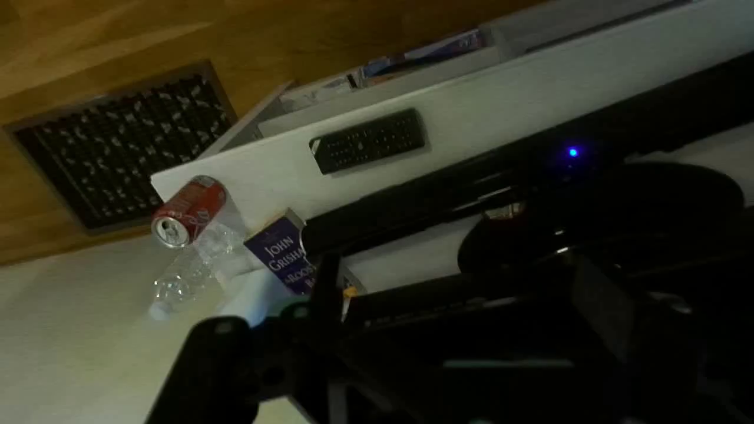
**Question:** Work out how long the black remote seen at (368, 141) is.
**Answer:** 16.6 cm

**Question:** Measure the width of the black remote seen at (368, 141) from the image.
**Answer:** 5.9 cm

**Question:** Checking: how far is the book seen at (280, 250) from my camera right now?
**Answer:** 74.0 cm

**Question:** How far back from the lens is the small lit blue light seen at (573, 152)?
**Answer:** 52.9 cm

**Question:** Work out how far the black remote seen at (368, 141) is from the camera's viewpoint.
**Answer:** 61.1 cm

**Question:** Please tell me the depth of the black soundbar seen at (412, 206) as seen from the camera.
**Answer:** 60.7 cm

